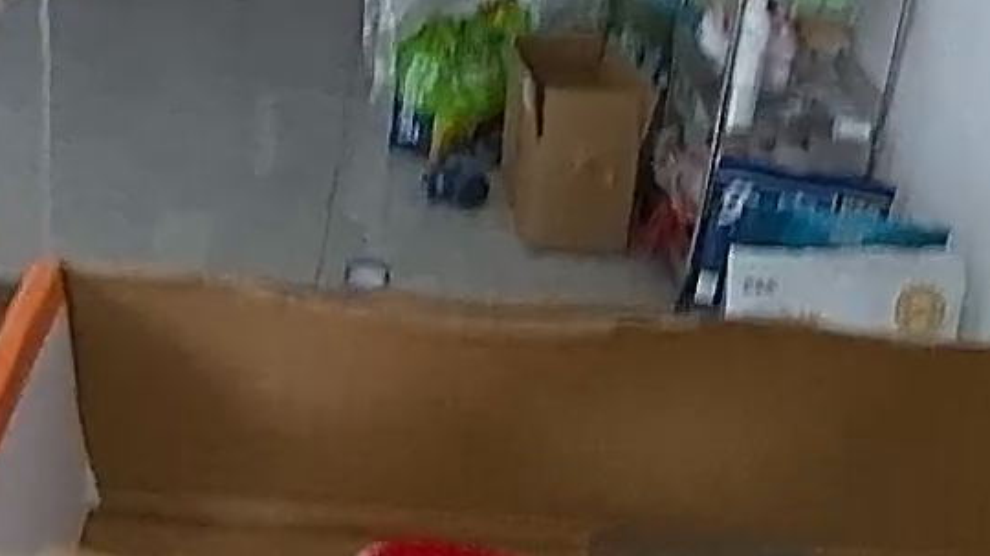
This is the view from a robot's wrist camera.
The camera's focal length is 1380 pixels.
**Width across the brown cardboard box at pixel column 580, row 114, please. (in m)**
0.218 metres

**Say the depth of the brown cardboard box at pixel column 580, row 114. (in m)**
2.028 metres

